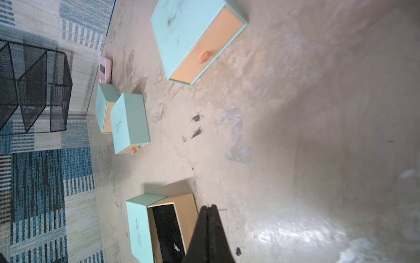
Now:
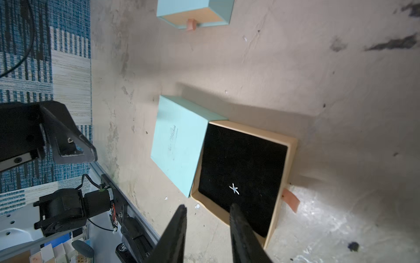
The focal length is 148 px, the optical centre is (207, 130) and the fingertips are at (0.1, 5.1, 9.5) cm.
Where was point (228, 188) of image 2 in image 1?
[174, 249]
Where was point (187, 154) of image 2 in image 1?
[145, 237]
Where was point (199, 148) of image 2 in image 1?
[149, 228]
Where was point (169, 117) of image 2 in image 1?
[132, 214]
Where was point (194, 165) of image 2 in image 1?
[150, 243]
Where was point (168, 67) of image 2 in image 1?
[134, 176]
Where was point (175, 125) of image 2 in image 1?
[136, 218]
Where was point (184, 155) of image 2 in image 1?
[144, 238]
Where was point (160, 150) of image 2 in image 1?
[134, 243]
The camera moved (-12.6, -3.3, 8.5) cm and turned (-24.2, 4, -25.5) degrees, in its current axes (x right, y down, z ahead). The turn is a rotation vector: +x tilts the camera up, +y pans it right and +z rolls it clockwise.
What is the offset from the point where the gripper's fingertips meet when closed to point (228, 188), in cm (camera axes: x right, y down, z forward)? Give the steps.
In image 1: (174, 249)
Lens distortion: small
Without the rotation = (174, 249) rotated by (24.2, -4, 25.5) degrees = (142, 150)
Shift in x = 142 - 228 = -86 px
Pixels from centre = 142 - 207 = -65 px
Depth = (focal length * move right - pixels from centre * move ahead) / shift = (148 * (-12.6) - (-65) * 8.5) / (-86) = (-1864.8 - (-552.5)) / (-86) = -1312.3 / (-86) = 15.3 cm
Right of the camera ≈ 2.2 cm
Down from the camera ≈ 5.6 cm
From the fingertips = (right, down, depth) - fingertips = (2.2, 5.6, 15.3) - (0.1, 5.1, 9.5) = (2.1, 0.5, 5.8) cm
If I closed now, would that point be between the fingertips? no
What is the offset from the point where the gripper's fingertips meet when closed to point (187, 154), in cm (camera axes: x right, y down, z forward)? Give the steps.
In image 1: (145, 237)
Lens distortion: small
Without the rotation = (145, 237) rotated by (24.2, -4, 25.5) degrees = (119, 131)
Shift in x = 119 - 187 = -68 px
Pixels from centre = 119 - 207 = -88 px
Depth = (focal length * move right - pixels from centre * move ahead) / shift = (148 * (-12.6) - (-88) * 8.5) / (-68) = (-1864.8 - (-748)) / (-68) = -1116.8 / (-68) = 16.4 cm
Right of the camera = (x - centre x) * depth / focal length = (187 - 207) * 16.4 / 148 = -2.2 cm
Down from the camera = (y - centre y) * depth / focal length = (154 - 130) * 16.4 / 148 = 2.7 cm
From the fingertips = (right, down, depth) - fingertips = (-2.2, 2.7, 16.4) - (0.1, 5.1, 9.5) = (-2.3, -2.4, 6.9) cm
If I closed now, would that point be between the fingertips? no
